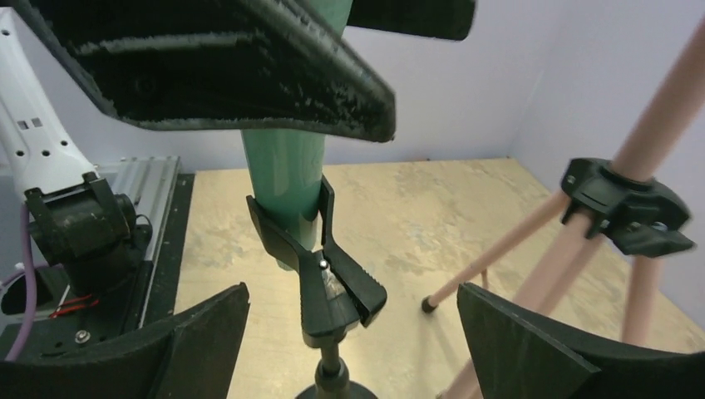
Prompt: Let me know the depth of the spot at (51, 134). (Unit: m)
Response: 0.35 m

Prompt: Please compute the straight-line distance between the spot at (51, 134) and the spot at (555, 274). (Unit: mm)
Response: 454 mm

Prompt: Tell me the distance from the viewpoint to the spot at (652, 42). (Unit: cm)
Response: 55 cm

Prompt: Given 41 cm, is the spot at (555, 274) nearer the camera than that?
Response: yes

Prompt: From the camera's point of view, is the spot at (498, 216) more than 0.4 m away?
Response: yes

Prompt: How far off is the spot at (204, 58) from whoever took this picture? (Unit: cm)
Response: 8 cm

